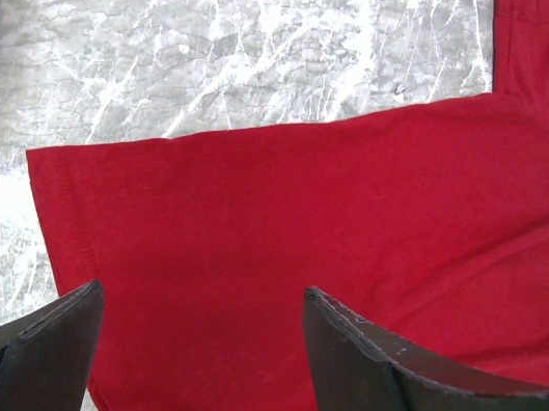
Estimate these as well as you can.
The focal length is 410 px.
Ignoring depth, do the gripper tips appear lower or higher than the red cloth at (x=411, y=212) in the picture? Lower.
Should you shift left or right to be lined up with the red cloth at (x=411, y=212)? Right.
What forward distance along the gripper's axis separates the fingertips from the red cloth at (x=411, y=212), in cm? 14.9 centimeters.
